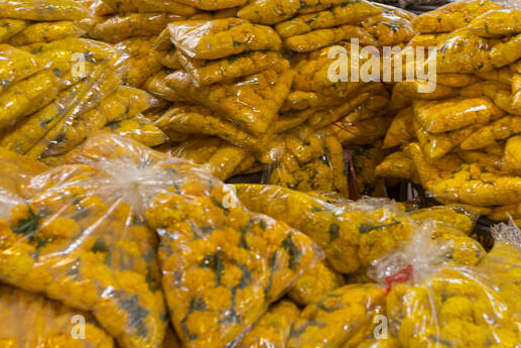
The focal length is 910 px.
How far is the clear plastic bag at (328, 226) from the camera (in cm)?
174.2
